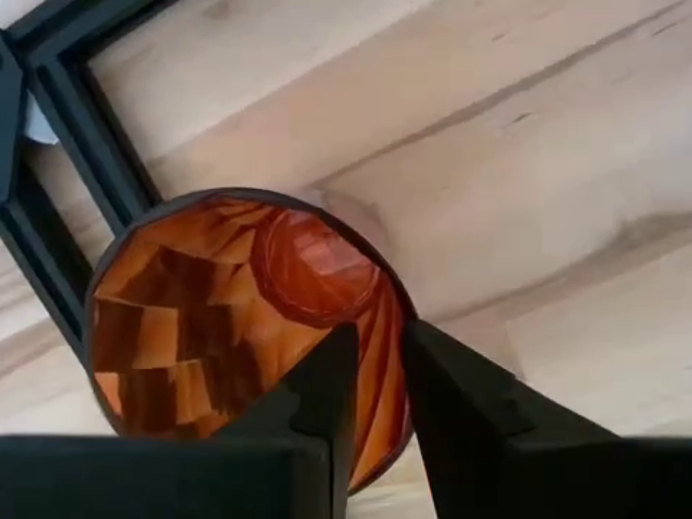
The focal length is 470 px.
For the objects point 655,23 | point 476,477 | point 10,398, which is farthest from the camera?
point 10,398

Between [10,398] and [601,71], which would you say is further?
[10,398]

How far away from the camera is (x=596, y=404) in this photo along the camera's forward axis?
8.99 inches

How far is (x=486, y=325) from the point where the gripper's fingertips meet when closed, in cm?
13.1

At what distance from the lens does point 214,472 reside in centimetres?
3.4

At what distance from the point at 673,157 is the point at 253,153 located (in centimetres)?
18.4

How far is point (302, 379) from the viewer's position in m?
0.074

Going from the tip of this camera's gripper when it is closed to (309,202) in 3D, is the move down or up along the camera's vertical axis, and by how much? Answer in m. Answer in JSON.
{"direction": "up", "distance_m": 0.047}

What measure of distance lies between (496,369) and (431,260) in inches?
5.75

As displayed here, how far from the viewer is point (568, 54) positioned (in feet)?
0.635

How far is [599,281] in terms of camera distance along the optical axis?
0.702ft

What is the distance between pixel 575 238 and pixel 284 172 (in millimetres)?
136

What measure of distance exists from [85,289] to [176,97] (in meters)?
0.108

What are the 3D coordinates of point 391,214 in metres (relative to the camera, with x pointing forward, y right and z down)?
(0.219, 0.021, -0.021)

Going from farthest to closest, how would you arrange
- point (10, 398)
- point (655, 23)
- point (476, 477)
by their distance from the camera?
point (10, 398) > point (655, 23) > point (476, 477)

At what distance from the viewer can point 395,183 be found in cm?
21.5

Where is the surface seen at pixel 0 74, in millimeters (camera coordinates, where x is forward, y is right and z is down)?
(211, -159, -85)

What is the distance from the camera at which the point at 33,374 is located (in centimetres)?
26.3

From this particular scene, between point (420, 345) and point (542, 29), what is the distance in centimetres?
16.5

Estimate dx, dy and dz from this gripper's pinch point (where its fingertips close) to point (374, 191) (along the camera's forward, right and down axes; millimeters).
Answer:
(108, 4, -52)

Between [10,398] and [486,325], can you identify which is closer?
[486,325]

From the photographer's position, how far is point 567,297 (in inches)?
8.57

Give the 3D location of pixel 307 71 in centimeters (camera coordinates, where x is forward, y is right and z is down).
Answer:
(20.8, -1.7, -8.4)

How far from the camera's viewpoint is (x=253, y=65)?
0.689 feet

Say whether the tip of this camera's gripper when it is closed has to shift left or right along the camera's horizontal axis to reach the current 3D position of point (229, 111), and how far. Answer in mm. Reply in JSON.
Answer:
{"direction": "left", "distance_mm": 63}

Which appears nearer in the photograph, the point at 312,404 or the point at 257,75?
the point at 312,404

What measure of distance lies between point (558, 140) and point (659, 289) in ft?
0.271
